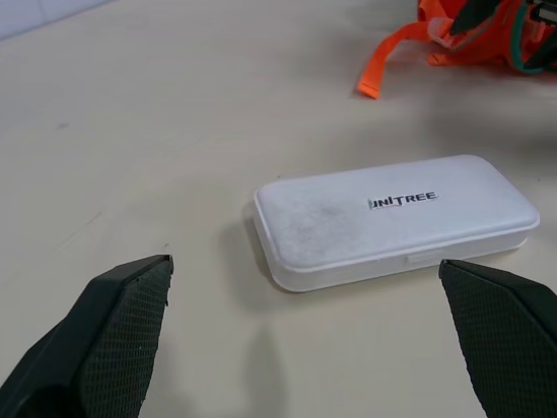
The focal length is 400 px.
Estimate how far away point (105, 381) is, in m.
0.065
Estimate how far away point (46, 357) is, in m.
0.060
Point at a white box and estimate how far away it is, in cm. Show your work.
Location: (394, 215)
Opposite edges: (261, 241), (524, 197)
Size in pixels = sqrt((524 - 261)**2 + (241 - 197)**2) = 267 px
True size ~ 15.3 cm
Distance = focal length * true size / size in pixels = 400 * 15.3 / 267 = 22.9 cm
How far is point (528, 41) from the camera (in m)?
0.349
